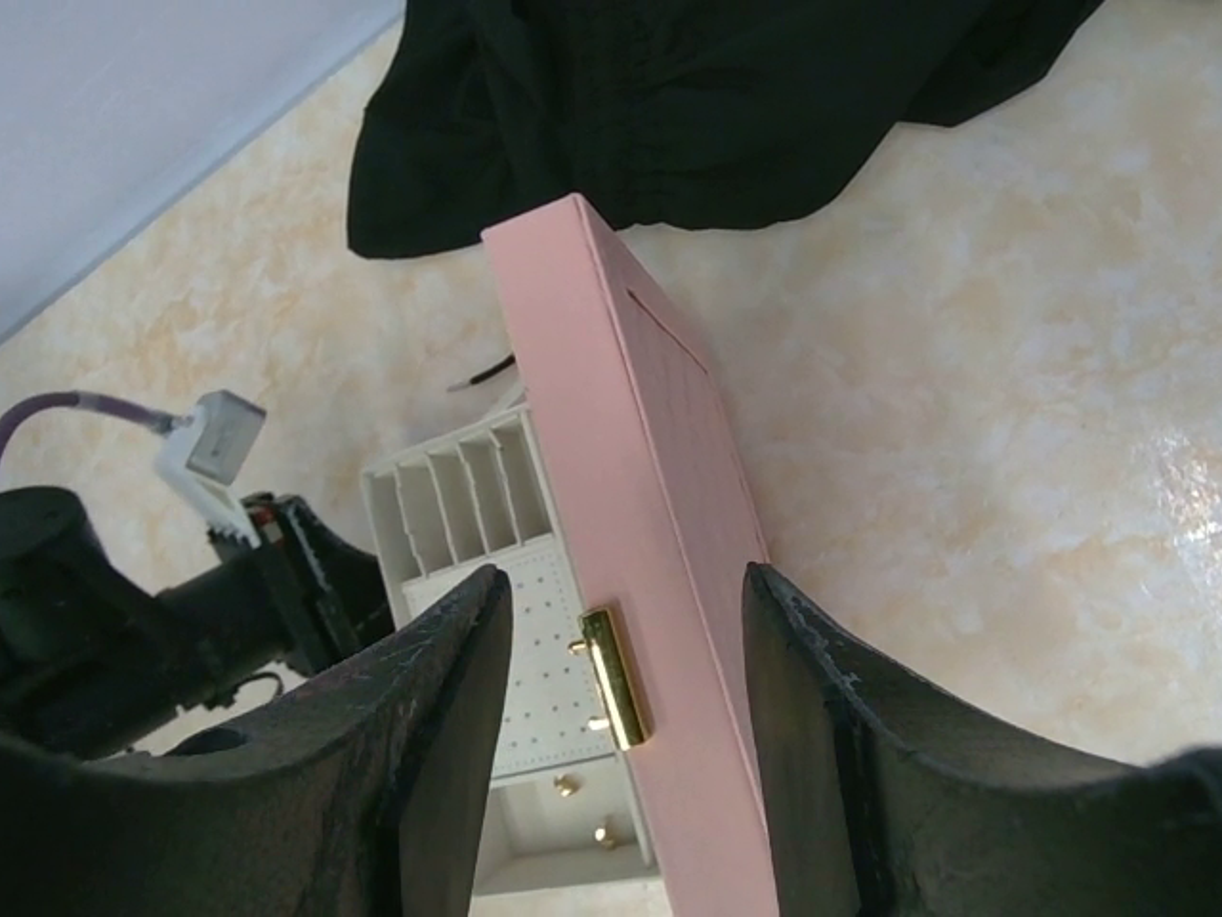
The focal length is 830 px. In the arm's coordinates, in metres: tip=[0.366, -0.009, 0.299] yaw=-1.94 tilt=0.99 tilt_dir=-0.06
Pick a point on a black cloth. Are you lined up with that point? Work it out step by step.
Black cloth: pixel (695, 109)
Spot straight below the gripper: (704, 563)
Gap right in the image ≈ -0.067 m
Gap up in the image ≈ 0.193 m
Image right, in the arm's axes = (cos(yaw), sin(yaw)) = (cos(-1.94), sin(-1.94)) = (-0.361, -0.933)
Image up, in the arm's axes = (-sin(yaw), cos(yaw)) = (0.933, -0.361)
Move = gap right × image right + gap up × image up = -0.067 × (-0.361, -0.933) + 0.193 × (0.933, -0.361) = (0.204, -0.007) m
New position = tip + move = (0.366, -0.009) + (0.204, -0.007) = (0.570, -0.016) m
Length of the move = √(0.204² + (-0.007)²) = 0.204 m
Lined up (within 0.02 m)? 0.204 ≥ 0.02, so no
